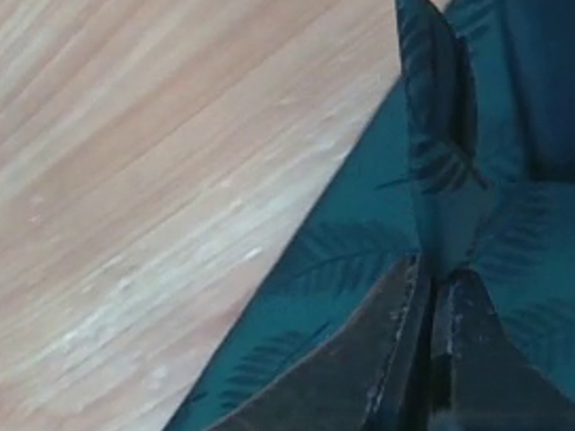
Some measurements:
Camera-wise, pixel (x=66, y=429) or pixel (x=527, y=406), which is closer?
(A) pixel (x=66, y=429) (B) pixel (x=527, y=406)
B
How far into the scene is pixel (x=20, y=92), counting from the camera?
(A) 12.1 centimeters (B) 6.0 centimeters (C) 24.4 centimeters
C
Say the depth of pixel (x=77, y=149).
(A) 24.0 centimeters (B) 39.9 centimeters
A
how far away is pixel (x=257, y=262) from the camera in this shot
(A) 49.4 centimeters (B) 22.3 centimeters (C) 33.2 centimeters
B
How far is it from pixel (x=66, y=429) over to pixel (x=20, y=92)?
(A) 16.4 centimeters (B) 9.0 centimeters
B
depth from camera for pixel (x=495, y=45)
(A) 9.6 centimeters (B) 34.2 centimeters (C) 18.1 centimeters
C
